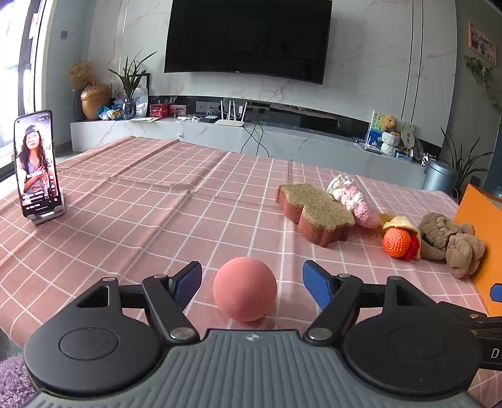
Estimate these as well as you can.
Would a coin placed midway between the pink knitted toy @ (x=342, y=189) and the pink ball be on the right of the pink ball in the photo?
yes

Which would hide a smaller part of the camera image when carried close to the lens, the brown plush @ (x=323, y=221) or the crocheted orange toy @ (x=396, y=238)?
the crocheted orange toy

A crop window starts centred on the image; to bring it closer to the crocheted orange toy @ (x=396, y=238), should it slide right or left?
right

Suppose the image were accidentally flipped left-to-right. On which side of centre would the pink knitted toy @ (x=342, y=189) then be, left or right?
left

Sliding the pink ball straight sideways in the image until it meets the crocheted orange toy @ (x=396, y=238), which direction would it travel: left or right?
right

If I tell someone to run a cable straight from the camera to one object, which needs more cable, the pink knitted toy @ (x=342, y=189) or the pink ball?
the pink knitted toy

